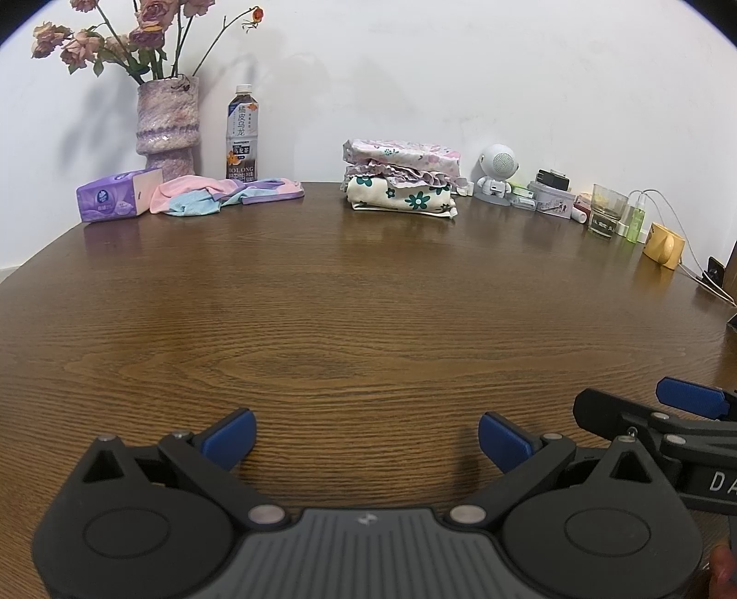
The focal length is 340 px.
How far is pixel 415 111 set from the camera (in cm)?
60.5

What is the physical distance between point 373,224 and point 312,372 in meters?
0.289

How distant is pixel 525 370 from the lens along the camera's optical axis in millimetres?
213

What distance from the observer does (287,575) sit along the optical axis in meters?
0.045

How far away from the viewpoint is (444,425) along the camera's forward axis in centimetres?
17.1

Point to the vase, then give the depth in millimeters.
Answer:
[168, 125], 458 millimeters

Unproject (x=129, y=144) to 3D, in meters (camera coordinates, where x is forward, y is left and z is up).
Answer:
(0.550, 0.545, 0.432)

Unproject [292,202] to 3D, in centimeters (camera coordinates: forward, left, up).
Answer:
(50.5, 12.1, 20.9)

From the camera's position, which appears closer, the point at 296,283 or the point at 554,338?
the point at 554,338

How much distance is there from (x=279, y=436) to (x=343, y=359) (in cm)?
6.8

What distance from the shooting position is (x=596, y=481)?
0.063m

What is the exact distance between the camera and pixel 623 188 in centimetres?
70.7

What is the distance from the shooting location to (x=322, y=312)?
24.9cm

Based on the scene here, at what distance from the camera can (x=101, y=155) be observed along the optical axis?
0.545m

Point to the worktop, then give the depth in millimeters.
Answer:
[369, 323], 242 millimeters

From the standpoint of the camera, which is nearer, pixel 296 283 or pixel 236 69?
pixel 296 283

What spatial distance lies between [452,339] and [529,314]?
0.095 metres

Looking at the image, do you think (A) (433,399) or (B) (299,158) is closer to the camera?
(A) (433,399)

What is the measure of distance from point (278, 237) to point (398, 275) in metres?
0.150
